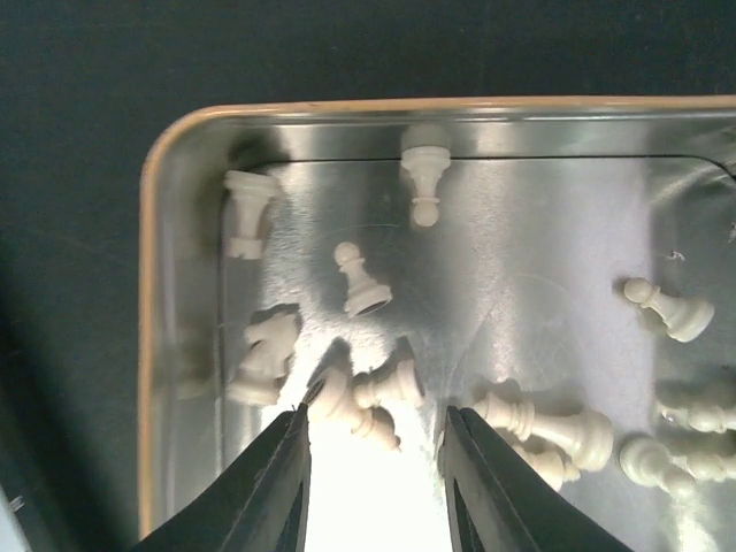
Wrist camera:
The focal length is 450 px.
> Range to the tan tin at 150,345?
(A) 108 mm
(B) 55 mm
(A)
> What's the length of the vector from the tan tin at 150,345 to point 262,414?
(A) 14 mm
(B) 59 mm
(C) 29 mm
(B)
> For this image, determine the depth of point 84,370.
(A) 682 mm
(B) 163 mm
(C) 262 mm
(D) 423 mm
(B)
